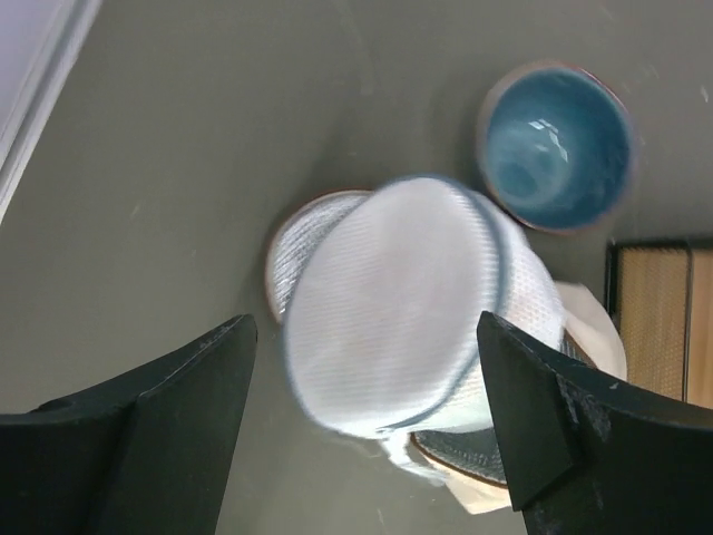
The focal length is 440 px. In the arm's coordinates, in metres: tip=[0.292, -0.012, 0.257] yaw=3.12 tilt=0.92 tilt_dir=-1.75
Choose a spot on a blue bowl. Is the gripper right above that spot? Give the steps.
Blue bowl: pixel (555, 133)
Going straight down, the gripper lands at: (326, 305)
Error right in the image ≈ 0.221 m
Error up in the image ≈ 0.152 m
Image right, in the arm's axes = (cos(yaw), sin(yaw)) = (cos(3.12), sin(3.12)) = (-1.000, 0.022)
Image up, in the arm's axes = (-sin(yaw), cos(yaw)) = (-0.022, -1.000)
Move = error right · image right + error up · image up = 0.221 · (-1.000, 0.022) + 0.152 · (-0.022, -1.000) = (-0.224, -0.147) m
Goal = tip + move = (0.292, -0.012) + (-0.224, -0.147) = (0.068, -0.159) m
Length of the move = √((-0.224)² + (-0.147)²) = 0.268 m
Lined up (within 0.02 m)? 0.268 ≥ 0.02, so no
